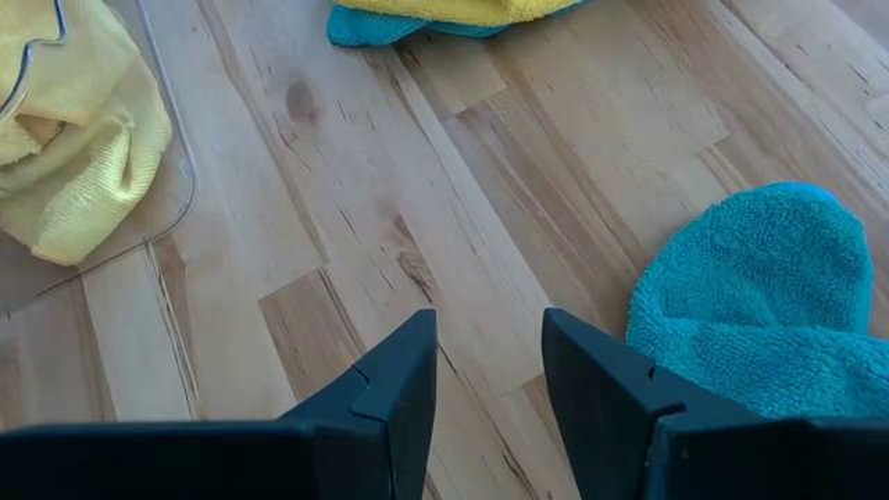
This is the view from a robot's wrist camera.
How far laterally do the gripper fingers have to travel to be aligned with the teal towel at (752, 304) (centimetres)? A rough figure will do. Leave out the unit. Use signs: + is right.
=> 13
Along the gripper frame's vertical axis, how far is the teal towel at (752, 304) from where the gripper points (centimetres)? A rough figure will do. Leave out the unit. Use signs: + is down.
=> 4
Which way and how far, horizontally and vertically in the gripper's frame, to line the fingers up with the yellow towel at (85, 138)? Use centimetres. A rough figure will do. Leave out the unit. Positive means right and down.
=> [-21, -3]
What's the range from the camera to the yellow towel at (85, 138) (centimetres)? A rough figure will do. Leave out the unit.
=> 25
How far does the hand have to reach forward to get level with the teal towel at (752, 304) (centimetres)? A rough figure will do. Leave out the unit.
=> 9
